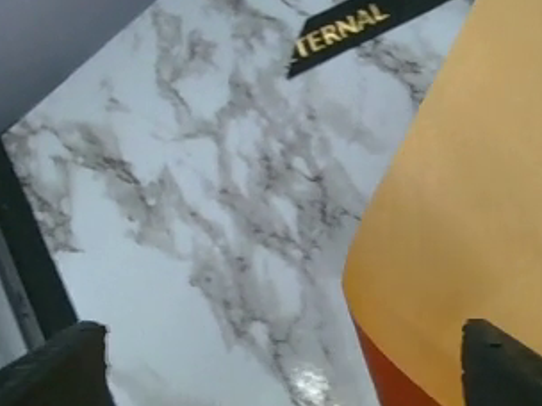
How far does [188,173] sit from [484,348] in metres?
0.290

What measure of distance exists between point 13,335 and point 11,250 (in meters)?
0.057

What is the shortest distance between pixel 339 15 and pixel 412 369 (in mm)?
254

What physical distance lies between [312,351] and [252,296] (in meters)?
0.045

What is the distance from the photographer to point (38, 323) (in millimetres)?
414

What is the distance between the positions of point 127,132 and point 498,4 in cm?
27.6

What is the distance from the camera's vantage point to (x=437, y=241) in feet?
0.613

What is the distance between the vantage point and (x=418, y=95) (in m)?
0.354

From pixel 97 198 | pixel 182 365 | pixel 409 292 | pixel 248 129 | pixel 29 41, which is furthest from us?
pixel 29 41

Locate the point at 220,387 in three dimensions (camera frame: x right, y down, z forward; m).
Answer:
(-0.025, 0.093, 0.350)

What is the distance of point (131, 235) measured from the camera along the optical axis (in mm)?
405

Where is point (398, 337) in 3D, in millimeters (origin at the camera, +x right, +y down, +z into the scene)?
(33, 35, 179)

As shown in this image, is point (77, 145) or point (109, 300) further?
point (77, 145)

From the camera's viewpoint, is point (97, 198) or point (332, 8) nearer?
point (332, 8)

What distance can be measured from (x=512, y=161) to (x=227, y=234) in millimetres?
209

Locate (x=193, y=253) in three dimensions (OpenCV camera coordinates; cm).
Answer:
(-4.2, 2.8, 38.2)

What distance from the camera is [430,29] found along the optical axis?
363 millimetres

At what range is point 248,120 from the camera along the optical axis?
1.297ft

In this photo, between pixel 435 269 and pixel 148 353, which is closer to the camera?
pixel 435 269

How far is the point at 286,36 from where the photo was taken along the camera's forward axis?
0.403m

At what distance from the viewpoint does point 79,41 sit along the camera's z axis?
491mm

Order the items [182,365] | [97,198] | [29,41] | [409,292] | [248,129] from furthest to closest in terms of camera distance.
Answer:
[29,41]
[97,198]
[248,129]
[182,365]
[409,292]

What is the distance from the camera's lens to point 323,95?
0.379 meters
